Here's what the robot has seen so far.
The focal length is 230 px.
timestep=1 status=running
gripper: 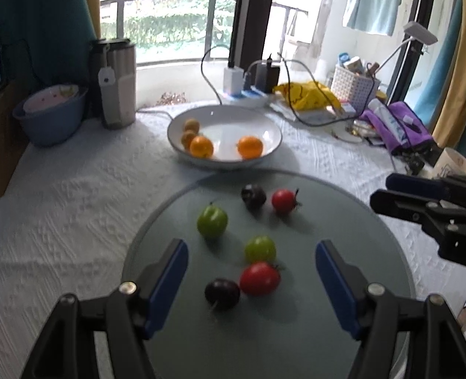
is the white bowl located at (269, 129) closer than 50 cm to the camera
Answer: Yep.
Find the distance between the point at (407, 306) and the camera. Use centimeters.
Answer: Around 5.8 cm.
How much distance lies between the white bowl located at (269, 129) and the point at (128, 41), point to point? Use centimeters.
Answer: Around 29.6 cm.
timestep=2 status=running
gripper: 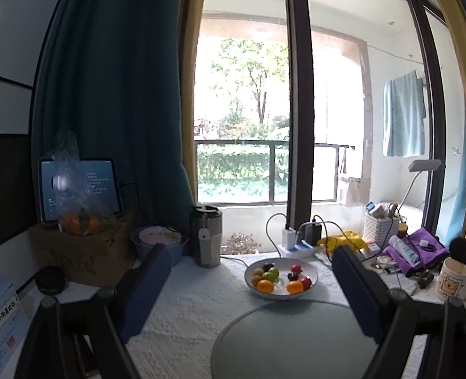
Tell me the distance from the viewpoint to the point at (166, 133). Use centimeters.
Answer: Around 53.5 cm.
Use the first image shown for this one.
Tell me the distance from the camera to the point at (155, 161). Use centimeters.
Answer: Around 31.4 cm.
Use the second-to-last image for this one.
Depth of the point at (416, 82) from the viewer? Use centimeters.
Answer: Around 87.7 cm.
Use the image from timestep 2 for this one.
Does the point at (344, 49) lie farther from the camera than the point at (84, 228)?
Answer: Yep.
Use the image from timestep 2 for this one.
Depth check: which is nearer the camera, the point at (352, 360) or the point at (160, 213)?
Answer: The point at (352, 360).
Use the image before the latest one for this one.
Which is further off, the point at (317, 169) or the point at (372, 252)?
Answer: The point at (317, 169).
